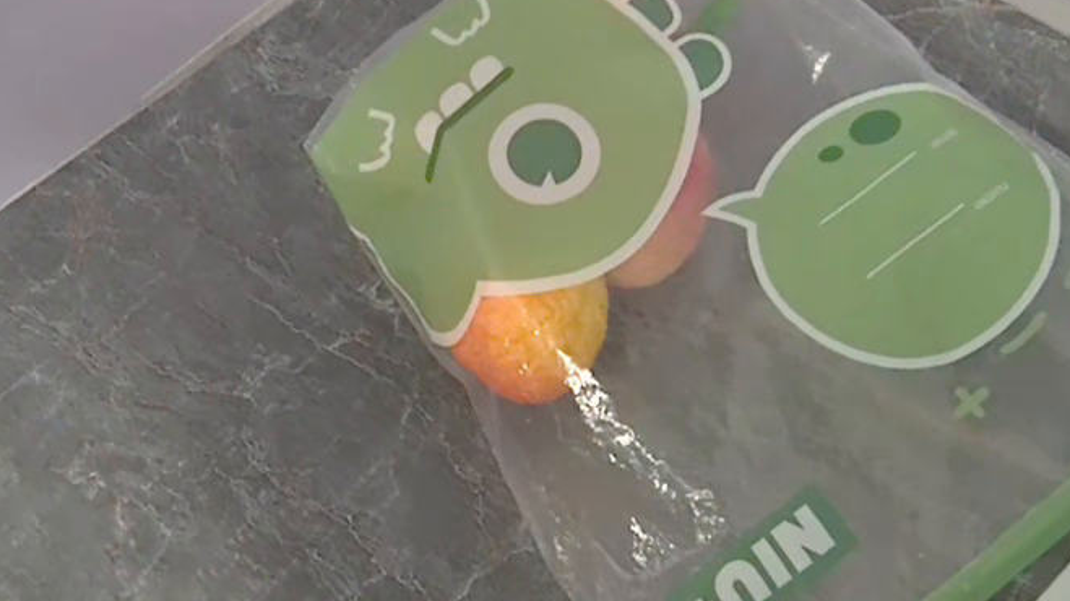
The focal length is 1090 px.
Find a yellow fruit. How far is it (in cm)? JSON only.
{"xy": [536, 340], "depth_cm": 42.7}
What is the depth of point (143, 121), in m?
0.621
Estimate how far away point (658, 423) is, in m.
0.451
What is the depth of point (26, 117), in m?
0.632
